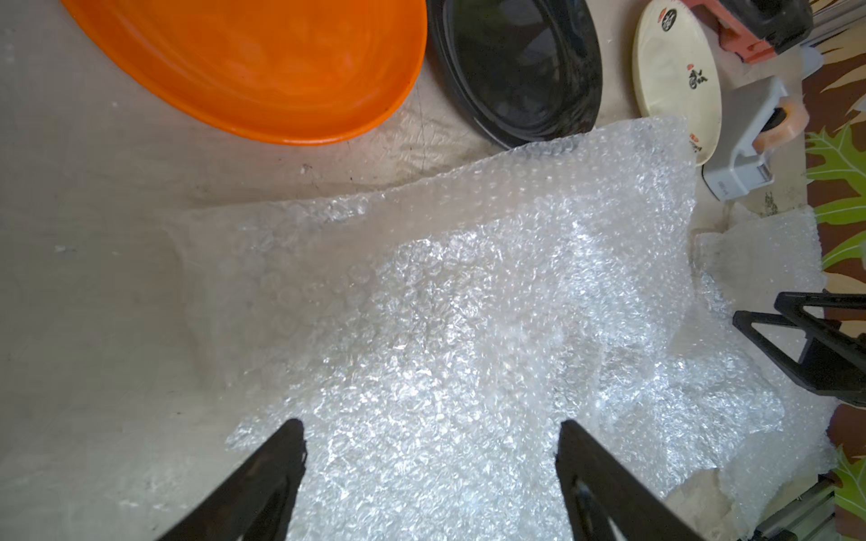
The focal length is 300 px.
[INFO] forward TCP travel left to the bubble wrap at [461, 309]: 9.5 centimeters.
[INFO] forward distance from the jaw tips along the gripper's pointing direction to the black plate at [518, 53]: 18.9 centimeters.
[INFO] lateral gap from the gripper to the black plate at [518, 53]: 6.1 centimeters right.
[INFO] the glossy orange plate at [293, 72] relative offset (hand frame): 6.6 centimeters left, 10.1 centimeters up, 10.8 centimeters forward.
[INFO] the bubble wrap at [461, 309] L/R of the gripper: Right.
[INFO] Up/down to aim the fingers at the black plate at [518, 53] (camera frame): Up.
